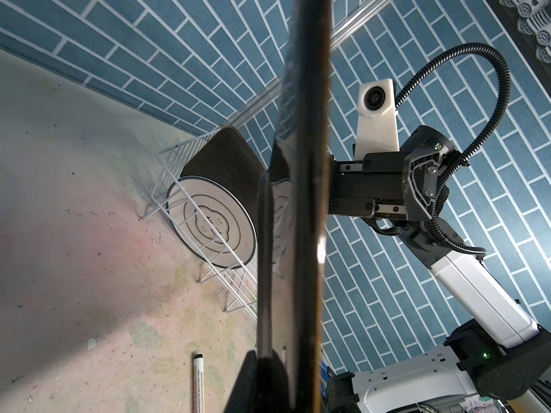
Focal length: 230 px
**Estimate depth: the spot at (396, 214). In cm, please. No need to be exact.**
~23 cm

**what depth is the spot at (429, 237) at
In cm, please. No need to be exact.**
~29 cm

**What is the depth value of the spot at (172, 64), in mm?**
~533 mm

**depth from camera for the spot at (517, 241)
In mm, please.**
~610 mm

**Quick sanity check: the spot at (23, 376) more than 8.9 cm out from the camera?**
Yes

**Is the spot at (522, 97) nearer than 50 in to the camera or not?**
Yes

